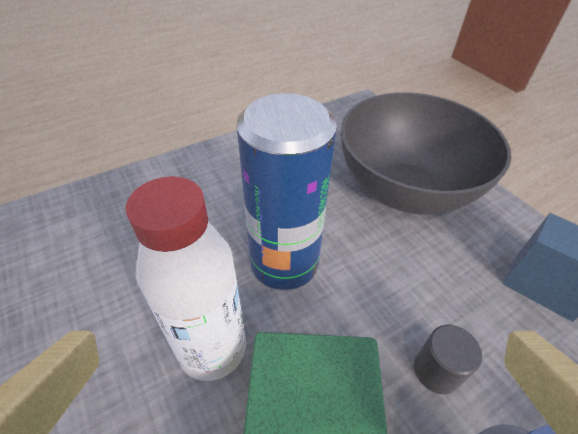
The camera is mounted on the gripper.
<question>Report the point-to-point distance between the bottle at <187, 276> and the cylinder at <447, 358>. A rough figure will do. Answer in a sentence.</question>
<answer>The cylinder at <447, 358> lies at a distance from the bottle at <187, 276> of about 15 cm.</answer>
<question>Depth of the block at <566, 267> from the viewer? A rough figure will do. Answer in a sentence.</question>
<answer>The block at <566, 267> has a depth from the camera of 25 cm.</answer>
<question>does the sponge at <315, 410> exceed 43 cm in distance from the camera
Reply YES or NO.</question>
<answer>NO</answer>
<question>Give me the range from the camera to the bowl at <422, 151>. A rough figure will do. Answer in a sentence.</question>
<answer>Seen from the camera, the bowl at <422, 151> lies at a depth of 38 cm.</answer>
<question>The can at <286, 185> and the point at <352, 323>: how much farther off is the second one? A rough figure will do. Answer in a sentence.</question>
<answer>The difference in camera distance, the point at <352, 323> minus the can at <286, 185>, is 7 cm.</answer>
